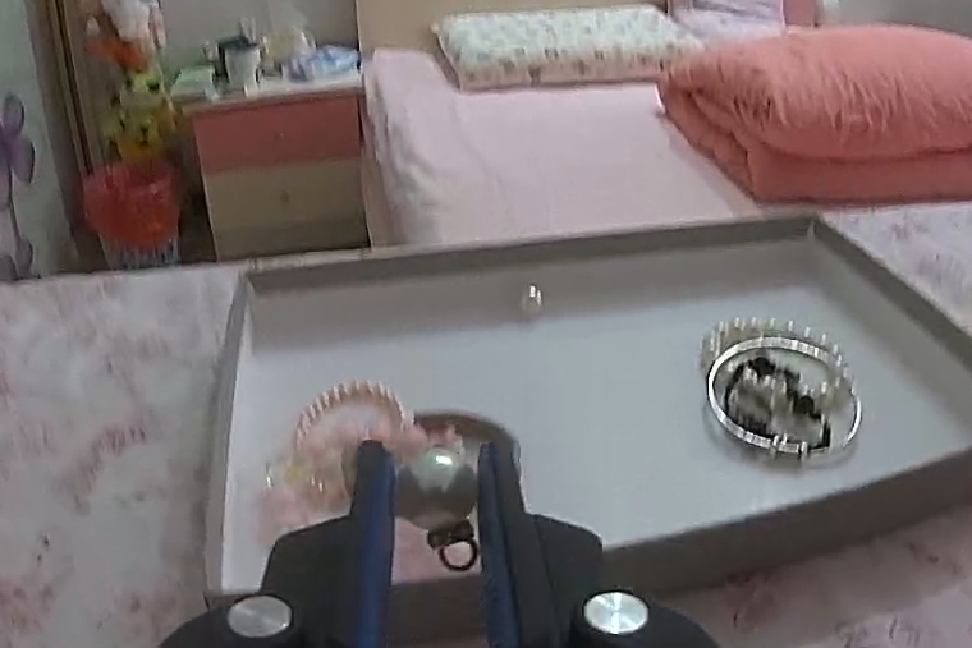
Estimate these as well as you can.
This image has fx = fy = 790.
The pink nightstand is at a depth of 78 inches.
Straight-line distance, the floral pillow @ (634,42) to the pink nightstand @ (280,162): 37 inches.
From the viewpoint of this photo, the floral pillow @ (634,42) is 73 inches away.
